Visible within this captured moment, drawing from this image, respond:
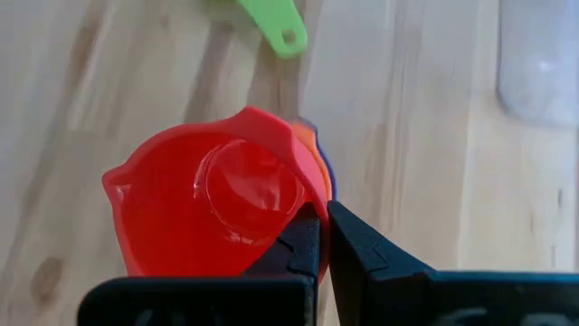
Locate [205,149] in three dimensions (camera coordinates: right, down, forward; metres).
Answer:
(-0.038, -0.006, 0.125)

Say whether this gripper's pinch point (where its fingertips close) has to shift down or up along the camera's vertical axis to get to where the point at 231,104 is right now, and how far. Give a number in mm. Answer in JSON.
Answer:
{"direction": "up", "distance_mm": 65}

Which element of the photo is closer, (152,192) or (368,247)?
(368,247)

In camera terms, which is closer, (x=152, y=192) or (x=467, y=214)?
(x=152, y=192)

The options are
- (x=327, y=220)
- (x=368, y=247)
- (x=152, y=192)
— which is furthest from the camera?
(x=152, y=192)

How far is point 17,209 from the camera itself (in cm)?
21.2

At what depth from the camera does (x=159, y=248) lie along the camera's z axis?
0.374 ft

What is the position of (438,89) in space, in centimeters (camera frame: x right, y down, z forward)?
(11.8, -6.1, 24.0)

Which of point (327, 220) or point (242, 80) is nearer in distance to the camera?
point (327, 220)

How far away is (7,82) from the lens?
9.03 inches

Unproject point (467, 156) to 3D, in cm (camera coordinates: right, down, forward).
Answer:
(13.6, -0.6, 23.1)

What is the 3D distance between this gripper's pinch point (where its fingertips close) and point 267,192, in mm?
32

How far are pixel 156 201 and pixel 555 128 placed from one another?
0.30 meters

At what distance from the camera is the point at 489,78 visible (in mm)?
244

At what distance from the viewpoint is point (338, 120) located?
23.3cm

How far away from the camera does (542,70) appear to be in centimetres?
24.6

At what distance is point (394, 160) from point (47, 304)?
27.1 centimetres

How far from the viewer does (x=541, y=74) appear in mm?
245

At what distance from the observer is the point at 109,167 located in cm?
22.0

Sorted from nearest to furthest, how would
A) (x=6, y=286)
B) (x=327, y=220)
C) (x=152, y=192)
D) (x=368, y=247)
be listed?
(x=368, y=247) < (x=327, y=220) < (x=152, y=192) < (x=6, y=286)

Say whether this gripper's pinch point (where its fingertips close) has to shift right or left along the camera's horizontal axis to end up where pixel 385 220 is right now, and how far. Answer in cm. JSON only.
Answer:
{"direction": "right", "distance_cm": 5.7}

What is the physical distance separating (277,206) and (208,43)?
0.17 m

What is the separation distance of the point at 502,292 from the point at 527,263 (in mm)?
243

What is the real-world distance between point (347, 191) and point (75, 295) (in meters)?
0.21

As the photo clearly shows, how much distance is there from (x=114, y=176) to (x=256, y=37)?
7.21 inches

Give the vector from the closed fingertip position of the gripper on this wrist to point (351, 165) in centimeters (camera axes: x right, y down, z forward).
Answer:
(3.3, -1.7, 11.8)

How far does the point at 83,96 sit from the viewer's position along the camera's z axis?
9.04 inches
